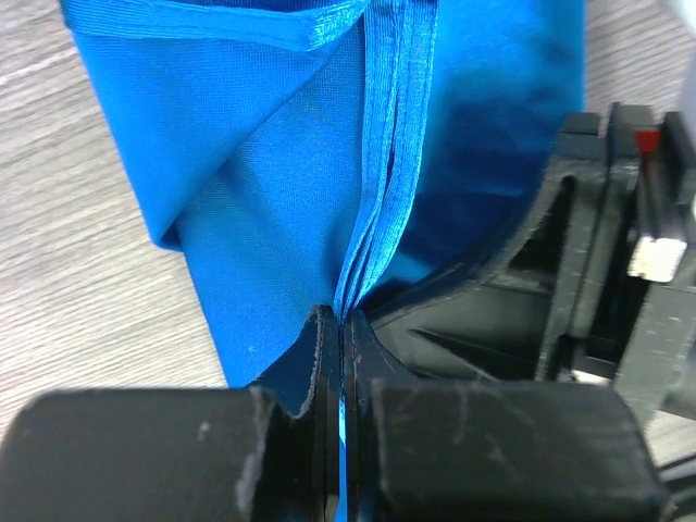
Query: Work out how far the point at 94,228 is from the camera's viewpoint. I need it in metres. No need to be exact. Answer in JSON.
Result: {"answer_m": 0.16}
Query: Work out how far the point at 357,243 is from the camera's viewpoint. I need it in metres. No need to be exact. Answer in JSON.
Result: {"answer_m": 0.14}
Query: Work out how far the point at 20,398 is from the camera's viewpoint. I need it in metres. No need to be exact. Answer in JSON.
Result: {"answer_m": 0.19}
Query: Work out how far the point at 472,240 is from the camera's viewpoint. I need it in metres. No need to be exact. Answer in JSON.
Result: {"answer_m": 0.17}
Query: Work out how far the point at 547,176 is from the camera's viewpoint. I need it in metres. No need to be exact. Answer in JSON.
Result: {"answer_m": 0.10}
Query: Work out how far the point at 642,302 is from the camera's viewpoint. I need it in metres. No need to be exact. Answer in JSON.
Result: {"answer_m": 0.09}
